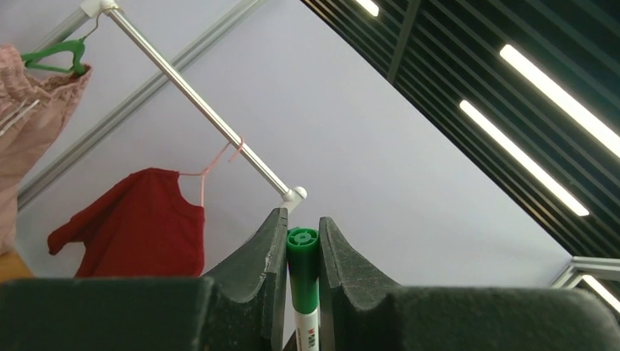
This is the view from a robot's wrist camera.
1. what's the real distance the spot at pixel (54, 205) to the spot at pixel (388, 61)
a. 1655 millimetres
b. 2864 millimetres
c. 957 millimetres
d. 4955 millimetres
b.
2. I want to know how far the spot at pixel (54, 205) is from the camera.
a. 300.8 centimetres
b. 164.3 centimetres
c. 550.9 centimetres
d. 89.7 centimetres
d.
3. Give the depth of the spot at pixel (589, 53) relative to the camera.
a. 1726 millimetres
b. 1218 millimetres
a.
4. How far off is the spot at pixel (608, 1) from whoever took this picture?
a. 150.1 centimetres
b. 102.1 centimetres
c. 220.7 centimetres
a.
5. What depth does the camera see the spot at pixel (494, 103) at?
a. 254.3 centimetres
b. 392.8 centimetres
a.
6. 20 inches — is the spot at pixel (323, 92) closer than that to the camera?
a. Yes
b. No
b.
